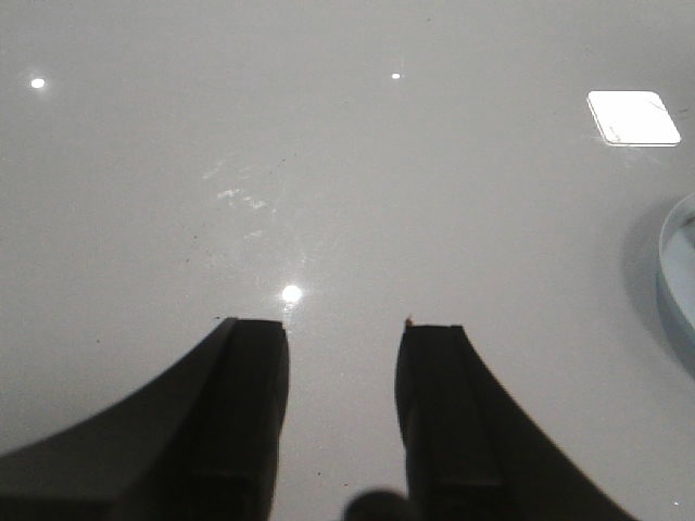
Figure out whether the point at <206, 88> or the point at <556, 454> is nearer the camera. the point at <556, 454>
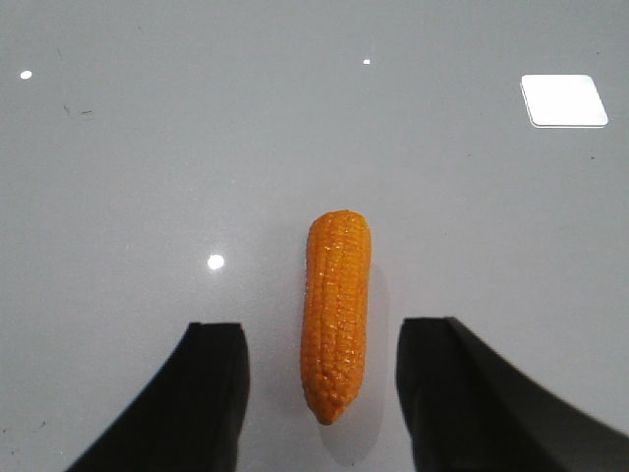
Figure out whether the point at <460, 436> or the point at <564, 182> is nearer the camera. the point at <460, 436>
